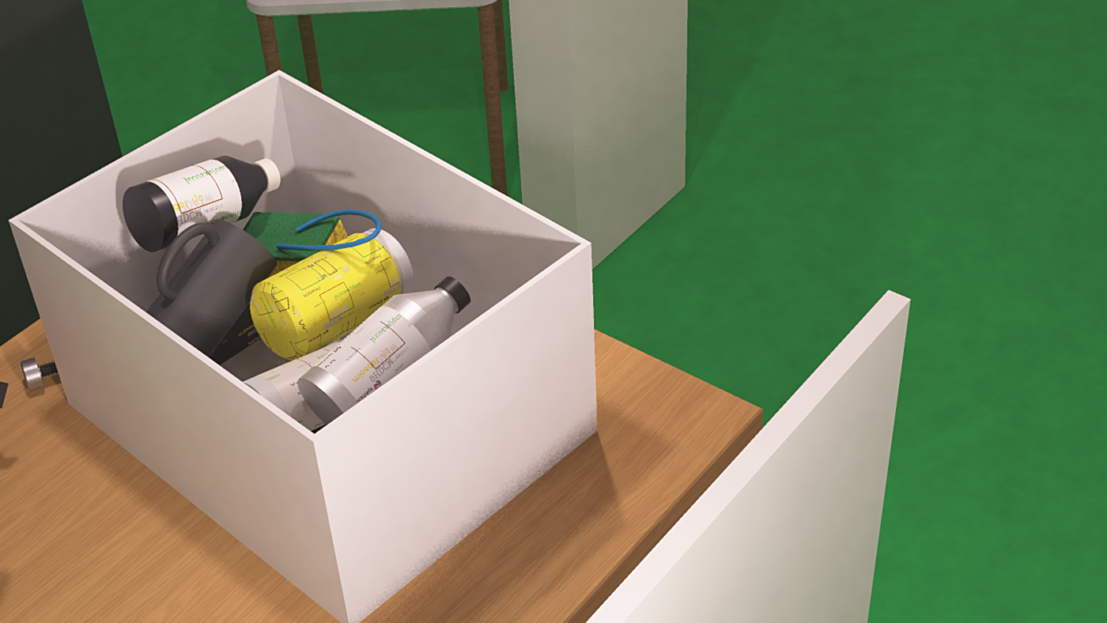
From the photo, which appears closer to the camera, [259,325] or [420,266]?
[259,325]

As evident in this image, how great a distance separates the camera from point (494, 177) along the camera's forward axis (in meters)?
3.095

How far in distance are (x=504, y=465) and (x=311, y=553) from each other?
0.187 meters

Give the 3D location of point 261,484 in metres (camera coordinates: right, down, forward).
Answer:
(-0.233, 0.138, 1.333)

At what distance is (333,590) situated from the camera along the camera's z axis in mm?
1343

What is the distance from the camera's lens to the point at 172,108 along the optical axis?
3.424 metres

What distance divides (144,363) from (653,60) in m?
1.646

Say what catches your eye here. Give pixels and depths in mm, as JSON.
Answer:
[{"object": "mug", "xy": [209, 283], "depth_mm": 1437}]

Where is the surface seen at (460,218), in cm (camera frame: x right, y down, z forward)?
(-8.3, -8.3, 148.7)

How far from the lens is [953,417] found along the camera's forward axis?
8.784 feet

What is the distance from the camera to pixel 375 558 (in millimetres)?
1344

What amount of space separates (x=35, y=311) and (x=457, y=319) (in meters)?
0.692

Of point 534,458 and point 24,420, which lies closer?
point 534,458

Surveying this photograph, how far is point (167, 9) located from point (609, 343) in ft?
7.883

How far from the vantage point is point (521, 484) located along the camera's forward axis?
1.462 m

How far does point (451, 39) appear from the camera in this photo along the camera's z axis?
3.579 m

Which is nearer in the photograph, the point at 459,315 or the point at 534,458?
the point at 534,458

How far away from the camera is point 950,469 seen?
2.594 meters
